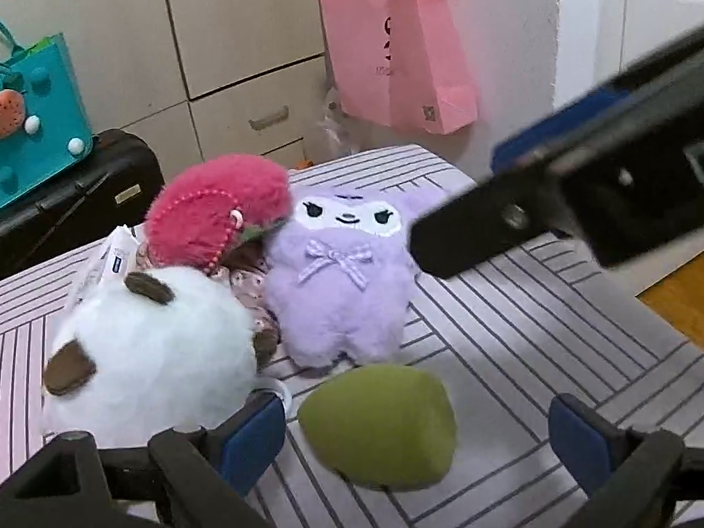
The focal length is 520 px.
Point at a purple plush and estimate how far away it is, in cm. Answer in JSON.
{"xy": [339, 285], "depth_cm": 20.6}
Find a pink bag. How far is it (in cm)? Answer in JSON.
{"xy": [401, 72], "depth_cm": 82.8}
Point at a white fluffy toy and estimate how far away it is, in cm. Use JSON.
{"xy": [154, 351], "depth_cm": 14.1}
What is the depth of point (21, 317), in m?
0.24
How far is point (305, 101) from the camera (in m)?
1.17
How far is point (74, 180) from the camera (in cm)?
68.7
